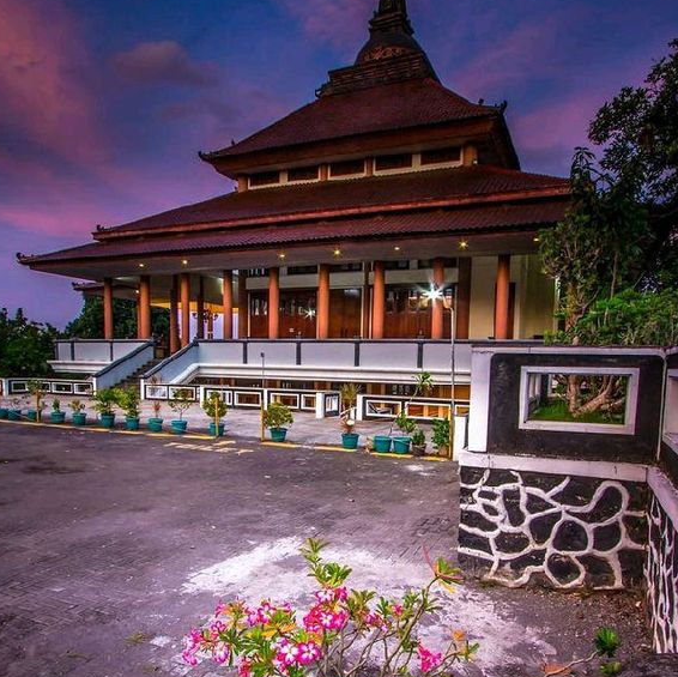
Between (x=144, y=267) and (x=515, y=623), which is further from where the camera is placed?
(x=144, y=267)

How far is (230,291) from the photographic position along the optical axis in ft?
68.7

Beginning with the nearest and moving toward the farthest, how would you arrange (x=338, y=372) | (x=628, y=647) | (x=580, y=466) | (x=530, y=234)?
1. (x=628, y=647)
2. (x=580, y=466)
3. (x=530, y=234)
4. (x=338, y=372)

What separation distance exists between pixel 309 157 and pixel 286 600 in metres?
21.8

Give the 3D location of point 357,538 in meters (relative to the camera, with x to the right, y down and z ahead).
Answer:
(0.25, 2.63, 5.96)

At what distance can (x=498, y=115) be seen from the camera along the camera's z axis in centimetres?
1885

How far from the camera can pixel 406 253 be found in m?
17.7

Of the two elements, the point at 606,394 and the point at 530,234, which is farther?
the point at 530,234

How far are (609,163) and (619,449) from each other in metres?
15.8

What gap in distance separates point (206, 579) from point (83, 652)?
1.35m

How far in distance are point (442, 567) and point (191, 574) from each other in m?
3.77

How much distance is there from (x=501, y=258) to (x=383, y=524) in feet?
41.0

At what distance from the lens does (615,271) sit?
8730mm

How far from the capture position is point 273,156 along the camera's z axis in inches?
927

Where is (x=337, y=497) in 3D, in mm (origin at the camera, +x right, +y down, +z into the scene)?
(-27, 2699, 7713)

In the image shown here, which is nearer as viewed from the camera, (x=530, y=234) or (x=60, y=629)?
(x=60, y=629)

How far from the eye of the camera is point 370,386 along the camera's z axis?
59.4ft

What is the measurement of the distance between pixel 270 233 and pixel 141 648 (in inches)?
654

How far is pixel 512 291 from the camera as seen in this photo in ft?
61.1

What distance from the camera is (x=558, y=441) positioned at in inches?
186

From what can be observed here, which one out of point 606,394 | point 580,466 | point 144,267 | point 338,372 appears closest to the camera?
point 580,466

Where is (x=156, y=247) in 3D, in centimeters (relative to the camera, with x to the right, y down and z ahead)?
(-784, -391, 2000)

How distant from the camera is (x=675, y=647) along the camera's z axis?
3.00m
